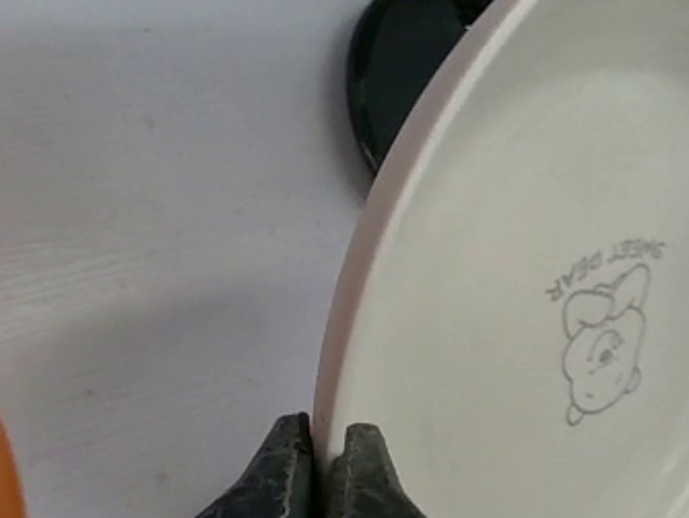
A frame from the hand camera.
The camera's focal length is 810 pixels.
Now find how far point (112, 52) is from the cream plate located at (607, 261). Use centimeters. 24.4 cm
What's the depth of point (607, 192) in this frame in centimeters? 18.8 cm
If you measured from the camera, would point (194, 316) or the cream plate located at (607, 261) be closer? the cream plate located at (607, 261)
